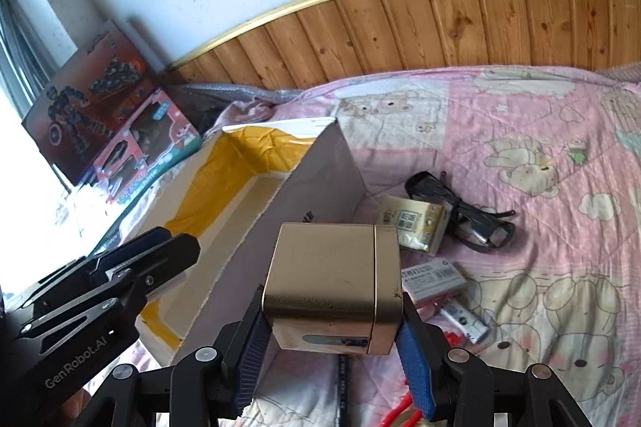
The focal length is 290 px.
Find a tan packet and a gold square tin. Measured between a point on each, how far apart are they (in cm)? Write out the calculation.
Tan packet: pixel (411, 219), depth ~ 30.1 cm
Gold square tin: pixel (333, 282), depth ~ 10.4 cm
Difference in the image plane ~ 8.9 cm
Depth difference = 30.1 - 10.4 = 19.7 cm
Distance = sqrt(difference in the image plane**2 + depth difference**2) = sqrt(8.9**2 + 19.7**2) = 21.6 cm
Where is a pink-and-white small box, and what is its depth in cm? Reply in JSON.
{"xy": [433, 281], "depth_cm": 24.9}
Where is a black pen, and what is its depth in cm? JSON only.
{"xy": [343, 402], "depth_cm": 22.9}
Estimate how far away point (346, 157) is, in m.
0.335
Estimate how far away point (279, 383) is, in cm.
27.2
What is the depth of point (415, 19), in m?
0.442
